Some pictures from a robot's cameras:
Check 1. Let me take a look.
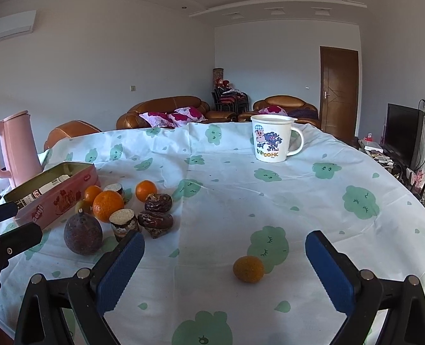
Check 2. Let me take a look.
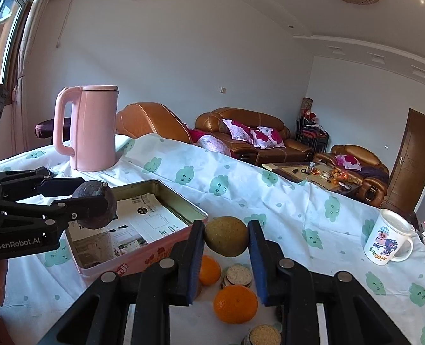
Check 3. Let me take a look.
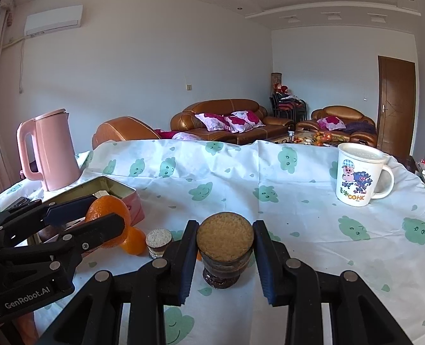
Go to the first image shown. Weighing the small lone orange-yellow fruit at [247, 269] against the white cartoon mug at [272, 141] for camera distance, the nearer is the small lone orange-yellow fruit.
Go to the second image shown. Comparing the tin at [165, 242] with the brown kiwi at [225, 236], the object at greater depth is the tin.
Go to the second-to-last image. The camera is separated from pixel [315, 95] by 157 inches.
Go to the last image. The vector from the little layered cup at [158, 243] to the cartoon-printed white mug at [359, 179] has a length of 12 inches.
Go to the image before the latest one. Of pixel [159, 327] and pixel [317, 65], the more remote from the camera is pixel [317, 65].
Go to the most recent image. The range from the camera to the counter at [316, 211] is 11 inches.
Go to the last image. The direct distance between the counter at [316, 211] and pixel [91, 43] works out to 112 inches.
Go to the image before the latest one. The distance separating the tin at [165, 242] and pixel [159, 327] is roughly 8 inches.
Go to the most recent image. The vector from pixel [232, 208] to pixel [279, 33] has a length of 202 inches.
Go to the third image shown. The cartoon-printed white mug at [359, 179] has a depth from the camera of 10 inches.
